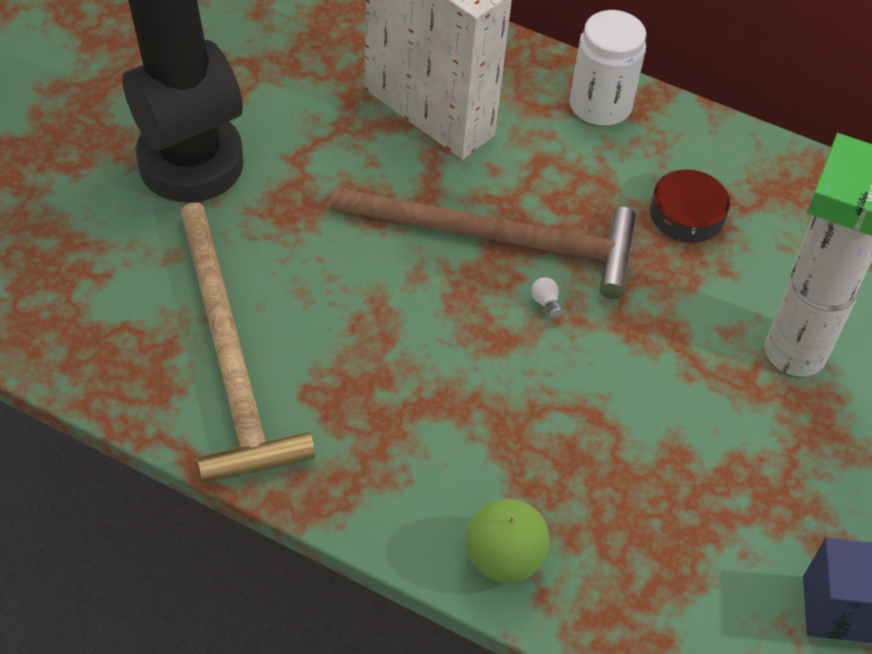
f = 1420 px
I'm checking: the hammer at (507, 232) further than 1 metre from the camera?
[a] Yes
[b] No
[a] Yes
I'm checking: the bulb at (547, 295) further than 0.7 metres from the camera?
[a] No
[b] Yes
[b] Yes
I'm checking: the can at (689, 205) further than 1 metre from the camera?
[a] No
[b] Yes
[b] Yes
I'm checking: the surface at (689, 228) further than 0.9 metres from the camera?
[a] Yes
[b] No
[a] Yes
